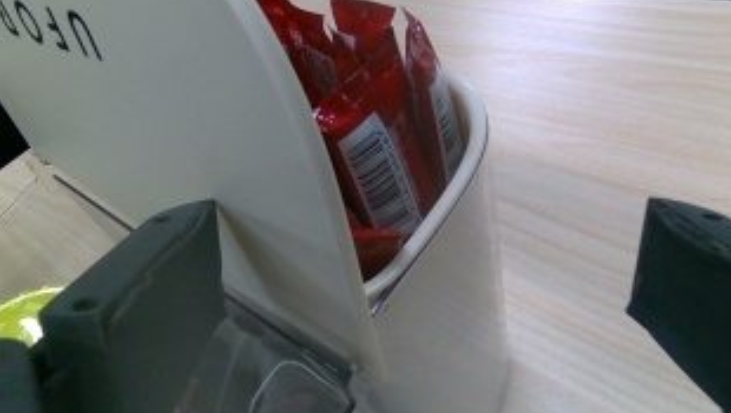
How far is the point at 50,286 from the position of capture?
33.6 centimetres

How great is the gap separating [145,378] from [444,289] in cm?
6.9

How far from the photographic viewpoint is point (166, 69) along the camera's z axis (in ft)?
0.244

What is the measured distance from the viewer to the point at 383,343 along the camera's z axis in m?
0.101

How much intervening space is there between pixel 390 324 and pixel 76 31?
7.6 cm

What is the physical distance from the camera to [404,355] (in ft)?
0.368

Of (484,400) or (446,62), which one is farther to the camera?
(446,62)

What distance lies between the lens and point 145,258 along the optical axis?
6.9 cm

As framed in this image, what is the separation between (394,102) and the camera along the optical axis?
4.49 inches

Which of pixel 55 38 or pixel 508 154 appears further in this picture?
pixel 508 154

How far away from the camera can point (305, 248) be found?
87mm

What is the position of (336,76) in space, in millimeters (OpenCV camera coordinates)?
(-8, -35, 139)

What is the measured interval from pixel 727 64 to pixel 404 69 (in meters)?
0.286

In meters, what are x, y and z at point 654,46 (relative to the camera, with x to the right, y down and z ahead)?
(0.193, -0.107, 0.331)

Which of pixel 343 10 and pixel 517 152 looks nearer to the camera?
pixel 343 10

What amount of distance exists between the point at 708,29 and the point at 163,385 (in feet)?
1.272

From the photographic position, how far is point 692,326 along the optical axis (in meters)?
0.079

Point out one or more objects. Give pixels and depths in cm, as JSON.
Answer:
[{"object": "white organiser", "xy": [178, 112], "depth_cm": 7.9}]
